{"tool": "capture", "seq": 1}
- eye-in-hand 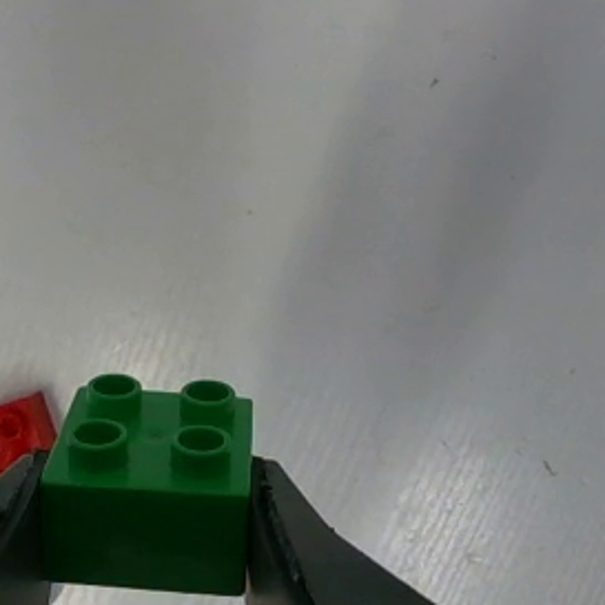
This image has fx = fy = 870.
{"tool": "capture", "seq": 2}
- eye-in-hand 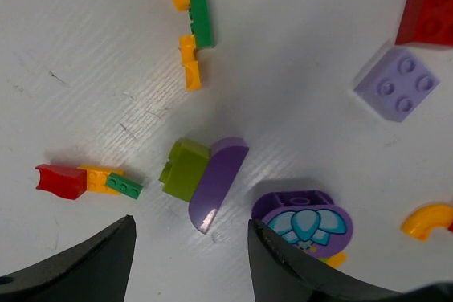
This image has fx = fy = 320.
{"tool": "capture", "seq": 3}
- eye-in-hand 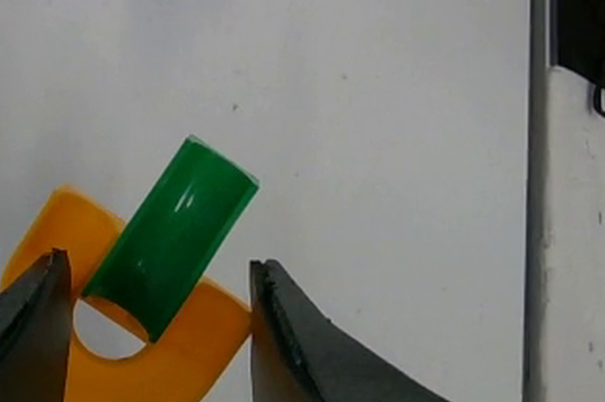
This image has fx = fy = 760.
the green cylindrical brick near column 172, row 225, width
approx. 15 mm
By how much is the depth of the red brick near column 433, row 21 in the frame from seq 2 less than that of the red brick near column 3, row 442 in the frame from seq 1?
124 mm
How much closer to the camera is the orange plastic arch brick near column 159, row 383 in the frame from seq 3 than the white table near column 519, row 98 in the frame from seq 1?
139 mm
